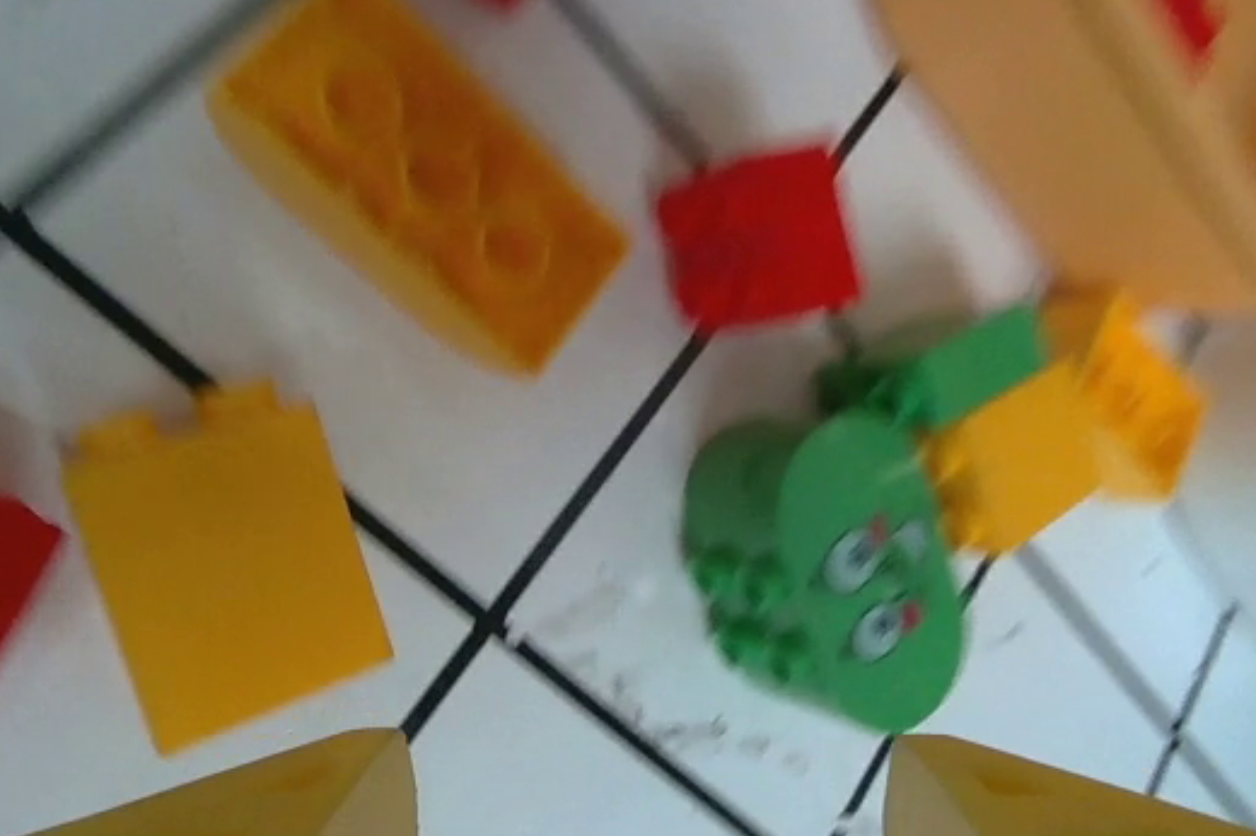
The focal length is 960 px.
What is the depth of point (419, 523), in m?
0.168
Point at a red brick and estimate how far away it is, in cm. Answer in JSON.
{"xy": [757, 233], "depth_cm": 17.2}
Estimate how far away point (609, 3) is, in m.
0.189
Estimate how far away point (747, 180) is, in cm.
17.1
